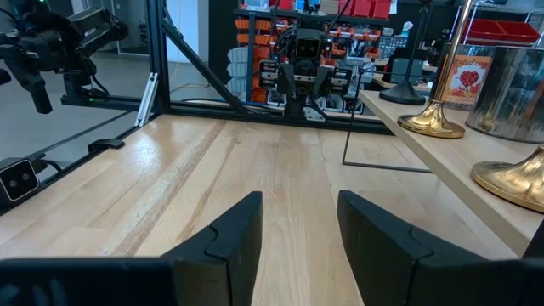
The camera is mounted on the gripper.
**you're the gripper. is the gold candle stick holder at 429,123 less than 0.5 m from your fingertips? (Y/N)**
Y

